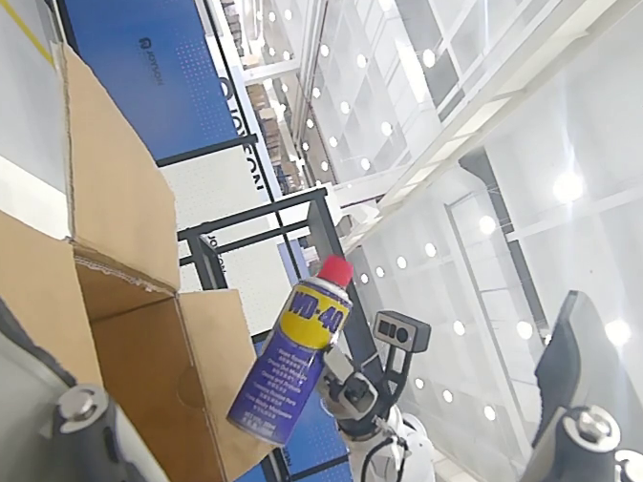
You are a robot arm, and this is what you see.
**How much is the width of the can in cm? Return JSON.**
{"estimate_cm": 5.5}

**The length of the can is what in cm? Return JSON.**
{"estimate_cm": 19.7}

